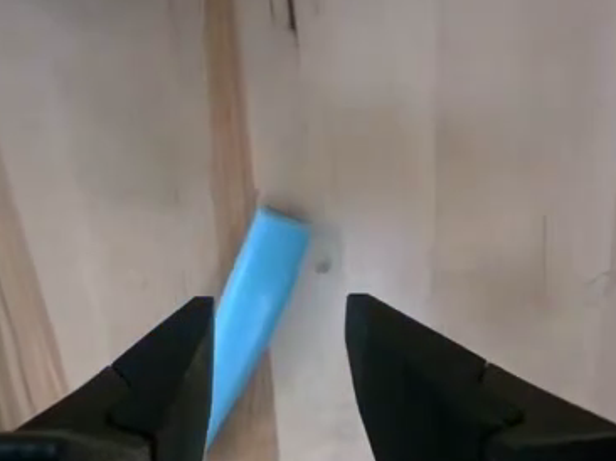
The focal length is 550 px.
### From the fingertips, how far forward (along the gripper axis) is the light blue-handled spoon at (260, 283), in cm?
2.3 centimeters

